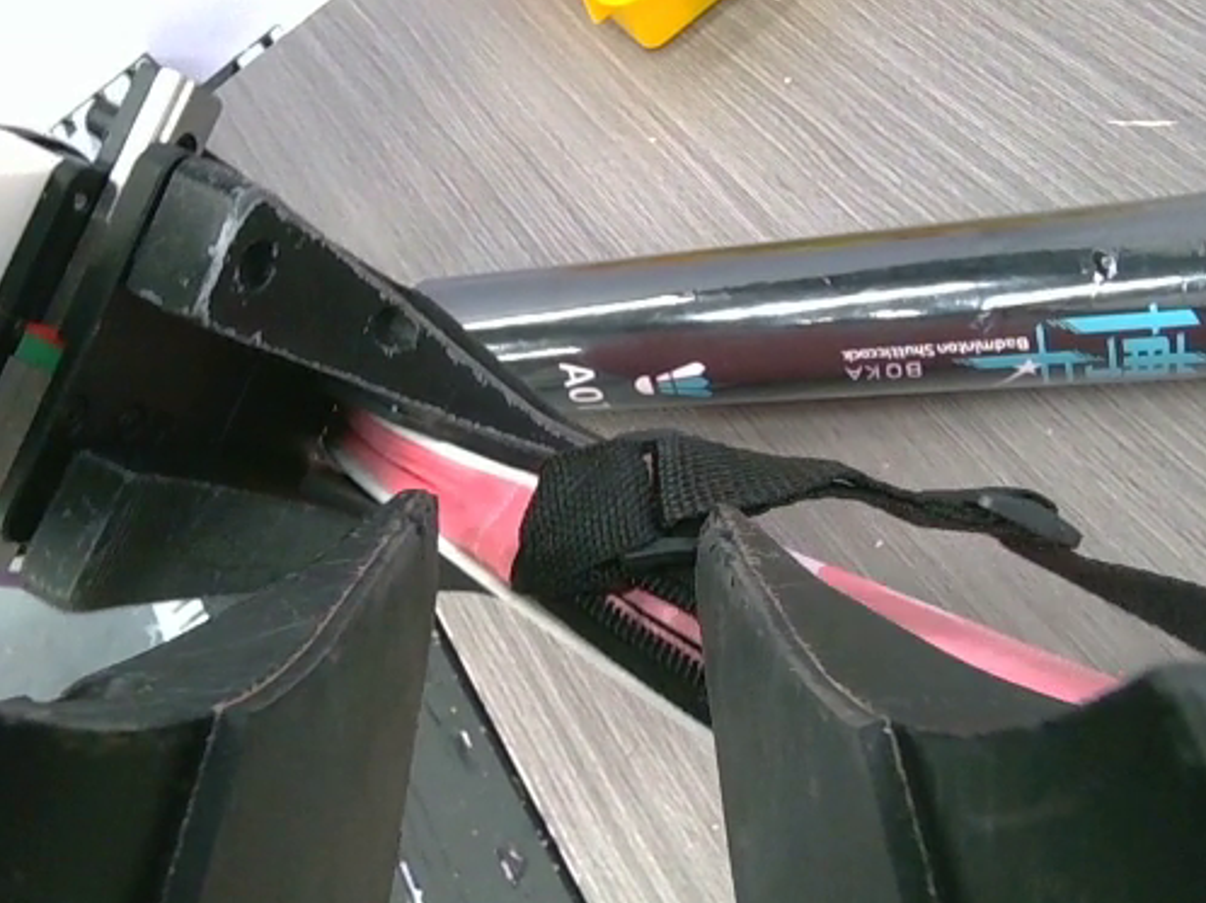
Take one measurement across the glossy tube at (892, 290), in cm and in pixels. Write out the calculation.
True size ≈ 6.1 cm
Edges: (886, 232), (904, 394)
Apparent size = √((904 - 886)² + (394 - 232)²) = 163 px
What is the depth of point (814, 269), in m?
0.359
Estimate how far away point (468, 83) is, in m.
0.552
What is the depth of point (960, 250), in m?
0.341
